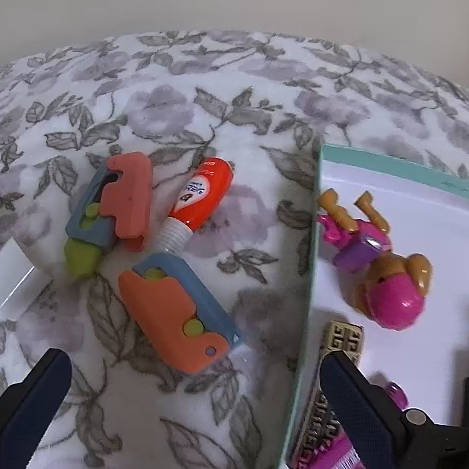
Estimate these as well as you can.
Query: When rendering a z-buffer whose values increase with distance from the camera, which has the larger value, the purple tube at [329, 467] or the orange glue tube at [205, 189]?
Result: the orange glue tube
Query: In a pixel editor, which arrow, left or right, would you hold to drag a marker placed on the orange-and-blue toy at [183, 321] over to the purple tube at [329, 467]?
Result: right
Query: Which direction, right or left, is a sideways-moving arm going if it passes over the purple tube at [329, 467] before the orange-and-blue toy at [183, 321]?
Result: left
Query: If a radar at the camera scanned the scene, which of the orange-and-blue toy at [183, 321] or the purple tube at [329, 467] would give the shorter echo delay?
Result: the purple tube
